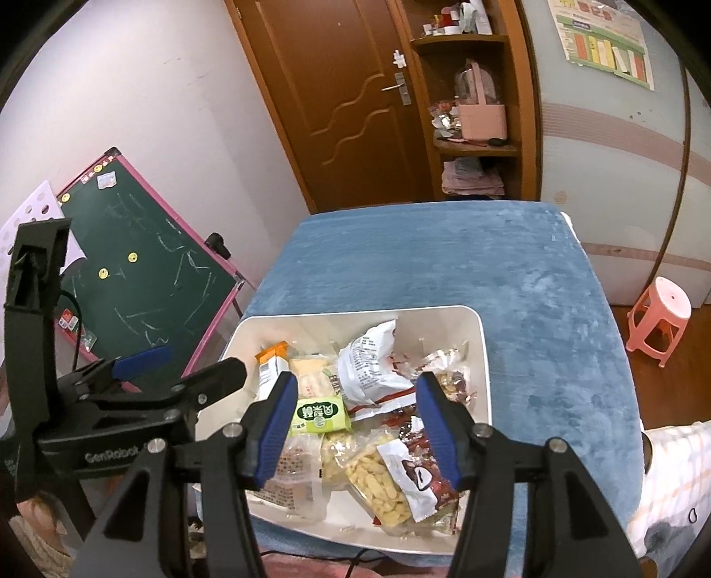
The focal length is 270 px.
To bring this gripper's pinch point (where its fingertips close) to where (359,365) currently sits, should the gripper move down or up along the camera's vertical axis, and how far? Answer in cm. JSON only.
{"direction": "down", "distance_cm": 2.4}

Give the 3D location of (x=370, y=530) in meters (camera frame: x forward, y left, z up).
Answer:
(0.215, -0.015, -0.237)

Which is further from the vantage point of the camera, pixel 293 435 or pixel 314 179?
pixel 314 179

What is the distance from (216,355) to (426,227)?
1074 millimetres

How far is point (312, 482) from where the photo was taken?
9.18 inches

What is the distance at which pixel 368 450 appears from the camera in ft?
0.773

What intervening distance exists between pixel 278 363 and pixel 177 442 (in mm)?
267

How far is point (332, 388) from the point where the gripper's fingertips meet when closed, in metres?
0.198

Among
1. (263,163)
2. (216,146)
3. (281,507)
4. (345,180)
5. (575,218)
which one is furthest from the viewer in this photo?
(345,180)

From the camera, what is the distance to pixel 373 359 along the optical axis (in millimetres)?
280

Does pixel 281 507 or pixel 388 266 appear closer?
pixel 281 507

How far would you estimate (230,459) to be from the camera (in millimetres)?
63

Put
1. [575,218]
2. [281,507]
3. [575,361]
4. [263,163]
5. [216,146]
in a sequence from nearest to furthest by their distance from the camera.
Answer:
1. [281,507]
2. [575,361]
3. [575,218]
4. [216,146]
5. [263,163]

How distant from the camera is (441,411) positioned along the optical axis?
0.087 m

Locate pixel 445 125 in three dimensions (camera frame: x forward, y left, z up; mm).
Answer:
(989, -409, 823)

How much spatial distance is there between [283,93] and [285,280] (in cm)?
139.1

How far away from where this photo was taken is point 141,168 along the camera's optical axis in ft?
2.249

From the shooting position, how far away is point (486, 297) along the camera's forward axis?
1.270 ft

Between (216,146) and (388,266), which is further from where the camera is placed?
(216,146)

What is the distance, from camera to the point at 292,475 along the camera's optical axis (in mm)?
228

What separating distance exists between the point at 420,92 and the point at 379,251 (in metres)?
1.141

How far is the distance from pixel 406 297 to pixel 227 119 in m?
1.320

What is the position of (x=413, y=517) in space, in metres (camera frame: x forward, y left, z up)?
(0.178, -0.050, -0.183)

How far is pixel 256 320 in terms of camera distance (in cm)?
36.9

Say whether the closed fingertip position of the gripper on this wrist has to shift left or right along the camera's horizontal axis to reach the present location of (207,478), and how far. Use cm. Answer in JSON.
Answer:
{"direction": "left", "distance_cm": 4.1}

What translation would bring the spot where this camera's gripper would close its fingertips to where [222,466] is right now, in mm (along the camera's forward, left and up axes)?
(-70, 38, -8)

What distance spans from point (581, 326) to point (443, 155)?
1325mm
